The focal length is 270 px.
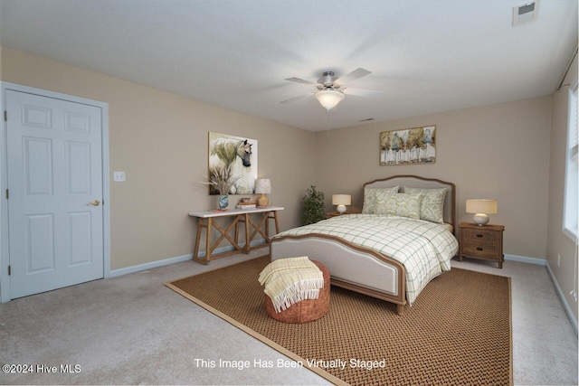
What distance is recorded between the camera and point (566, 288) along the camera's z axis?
8.00ft

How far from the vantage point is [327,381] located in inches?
61.8

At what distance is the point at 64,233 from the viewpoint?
294 centimetres

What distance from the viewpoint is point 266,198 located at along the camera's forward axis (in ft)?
16.2

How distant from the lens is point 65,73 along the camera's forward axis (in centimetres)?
289

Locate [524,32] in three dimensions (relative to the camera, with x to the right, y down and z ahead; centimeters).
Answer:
(188, -129, 218)

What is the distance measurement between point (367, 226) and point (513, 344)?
1609mm

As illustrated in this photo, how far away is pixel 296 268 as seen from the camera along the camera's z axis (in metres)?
2.35

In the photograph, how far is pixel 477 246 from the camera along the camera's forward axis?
383cm

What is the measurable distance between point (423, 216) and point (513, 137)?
5.53 ft

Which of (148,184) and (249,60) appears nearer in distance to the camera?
(249,60)

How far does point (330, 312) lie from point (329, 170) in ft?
13.2

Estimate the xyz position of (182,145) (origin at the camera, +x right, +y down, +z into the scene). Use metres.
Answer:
(-1.54, -0.69, 3.91)

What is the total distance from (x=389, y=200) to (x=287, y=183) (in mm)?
2093

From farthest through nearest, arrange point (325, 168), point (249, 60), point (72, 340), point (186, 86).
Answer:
point (325, 168) > point (186, 86) > point (249, 60) > point (72, 340)

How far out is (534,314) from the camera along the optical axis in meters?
2.36

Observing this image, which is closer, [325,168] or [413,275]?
[413,275]

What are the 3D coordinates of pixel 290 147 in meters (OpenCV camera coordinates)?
(0.03, -0.95, 5.70)

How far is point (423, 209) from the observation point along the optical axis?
4.23m

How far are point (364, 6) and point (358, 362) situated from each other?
7.82ft

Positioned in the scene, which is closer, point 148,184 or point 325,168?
point 148,184

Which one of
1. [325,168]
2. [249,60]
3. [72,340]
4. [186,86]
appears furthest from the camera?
[325,168]

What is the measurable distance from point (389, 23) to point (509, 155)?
10.6ft
